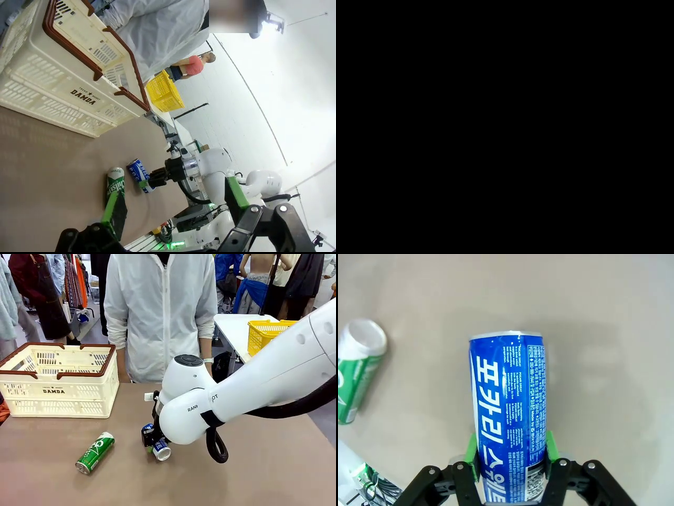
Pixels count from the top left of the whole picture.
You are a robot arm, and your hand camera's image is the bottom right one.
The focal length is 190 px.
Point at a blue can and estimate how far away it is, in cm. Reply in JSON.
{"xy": [508, 417], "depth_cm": 10.1}
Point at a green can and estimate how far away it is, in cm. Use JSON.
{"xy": [358, 372], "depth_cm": 14.6}
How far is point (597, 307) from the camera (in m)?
0.13
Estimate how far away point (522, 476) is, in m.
0.11
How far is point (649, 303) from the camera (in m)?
0.12
